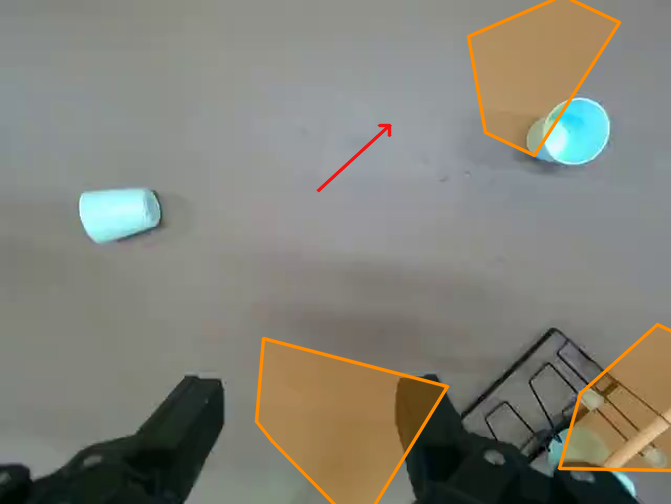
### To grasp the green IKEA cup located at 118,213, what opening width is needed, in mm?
About 69 millimeters across.

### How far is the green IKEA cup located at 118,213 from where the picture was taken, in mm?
Looks like 551 millimeters.

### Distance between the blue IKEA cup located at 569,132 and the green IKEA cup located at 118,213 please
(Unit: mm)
Best guess: 614 millimeters.

